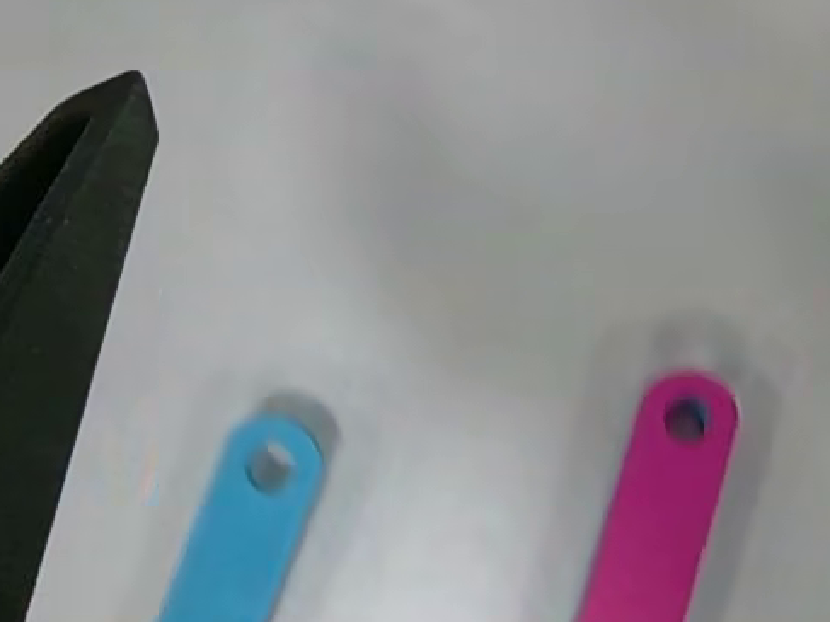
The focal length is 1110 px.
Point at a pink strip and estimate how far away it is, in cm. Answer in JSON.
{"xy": [657, 532], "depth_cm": 21.5}
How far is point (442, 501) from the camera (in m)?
0.227
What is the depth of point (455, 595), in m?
0.225
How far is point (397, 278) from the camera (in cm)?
23.5
